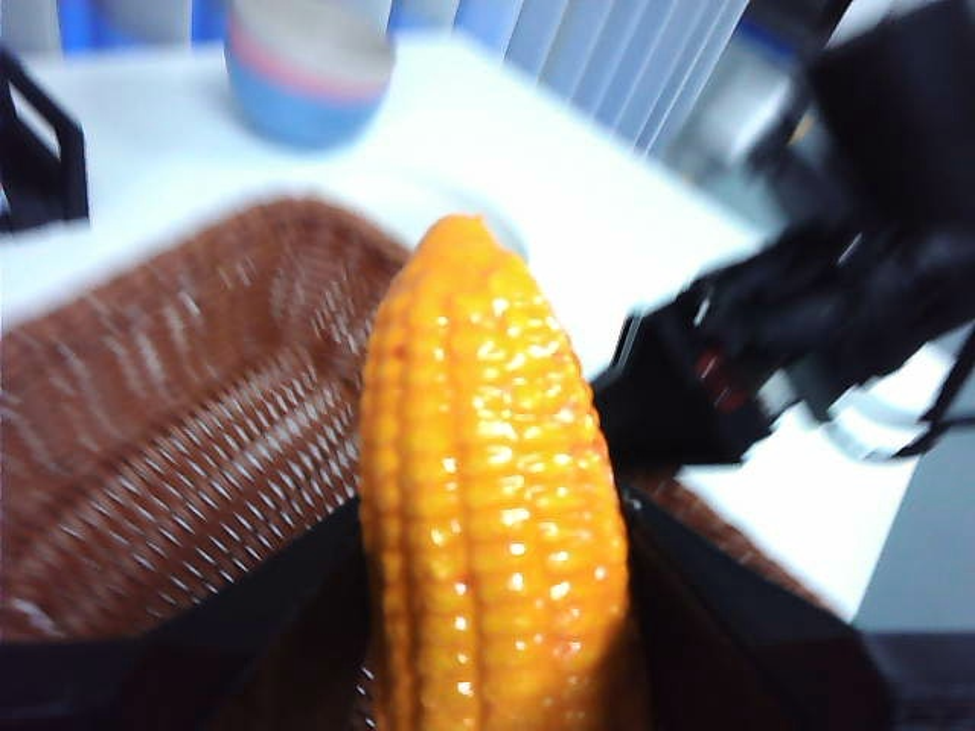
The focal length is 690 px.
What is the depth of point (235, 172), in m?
0.598
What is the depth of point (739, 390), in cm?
21.4
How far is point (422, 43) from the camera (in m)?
0.950
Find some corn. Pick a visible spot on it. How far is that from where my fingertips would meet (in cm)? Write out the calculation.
Where the fingertips would meet: at (498, 506), depth ≈ 13.3 cm
Corn: at (495, 539), depth ≈ 9.1 cm
Forward = object depth − fingertip depth = 9.1 − 13.3 = -4.2 cm
Right of the fingertips ≈ 0.0 cm
Down from the fingertips ≈ -0.4 cm
Distance = √(forward² + right² + down²) = √((-4.2)² + 0.0² + (-0.4)²) = 4.2 cm
